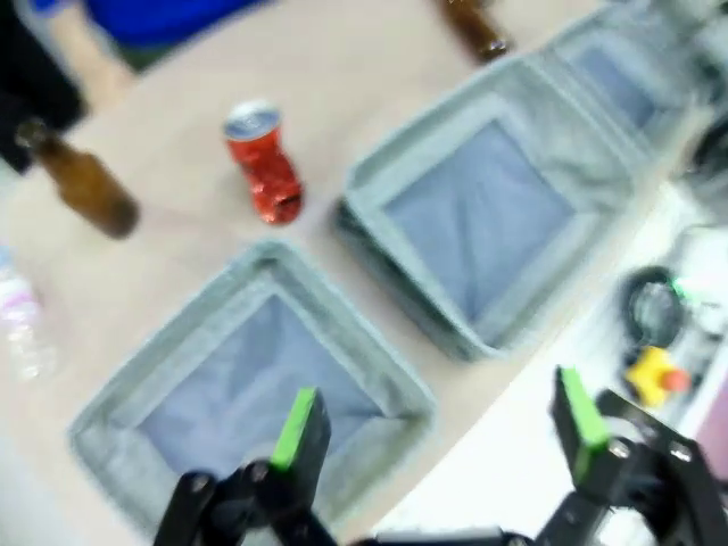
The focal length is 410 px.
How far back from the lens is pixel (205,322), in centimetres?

38.5 cm

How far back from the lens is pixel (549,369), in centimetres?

58.8 cm

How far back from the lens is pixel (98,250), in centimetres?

39.6 cm

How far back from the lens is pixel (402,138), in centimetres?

38.2 cm

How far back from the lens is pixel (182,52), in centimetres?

46.3 cm

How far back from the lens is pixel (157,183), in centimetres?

42.2 cm

